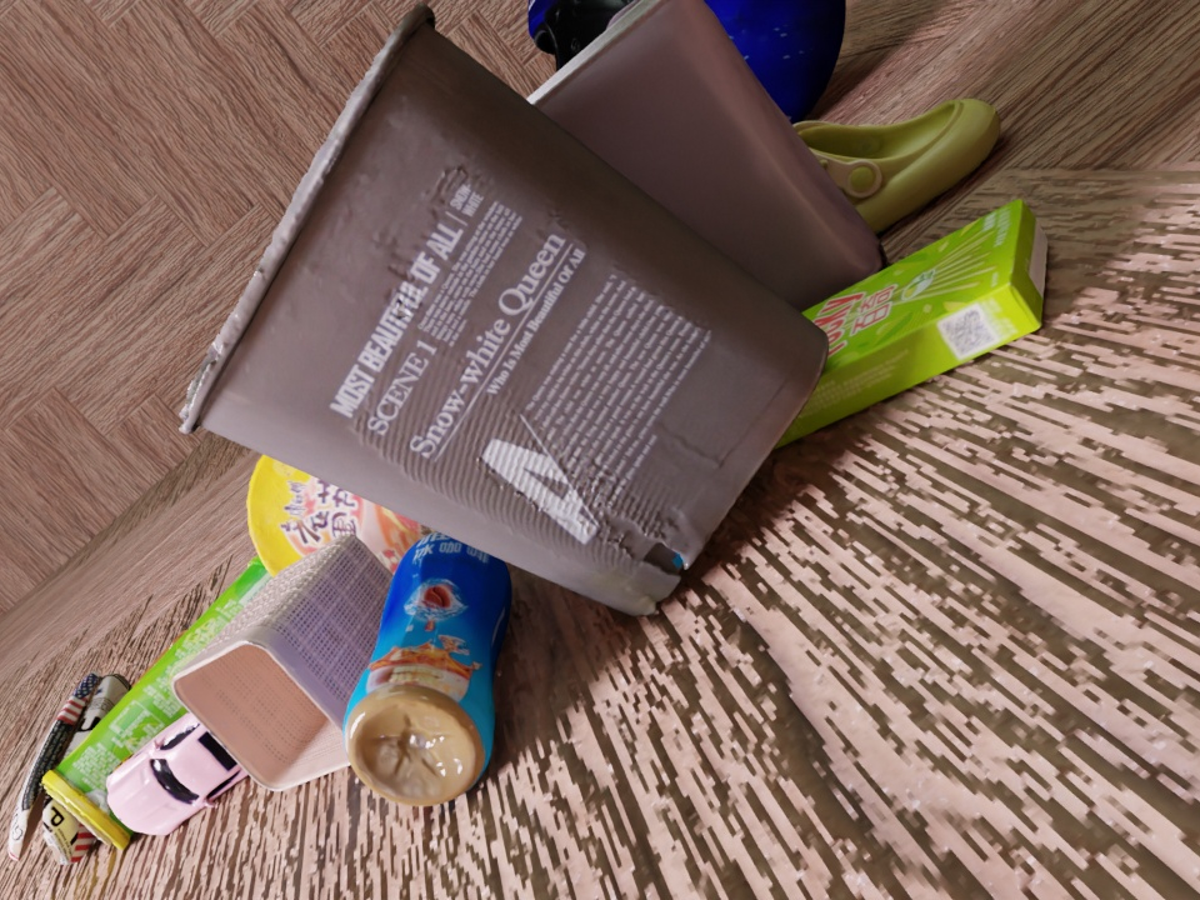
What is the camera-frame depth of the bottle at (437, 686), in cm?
57.7
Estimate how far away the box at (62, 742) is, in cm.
84.6
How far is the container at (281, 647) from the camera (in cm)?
65.2
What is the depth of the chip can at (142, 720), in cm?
79.6
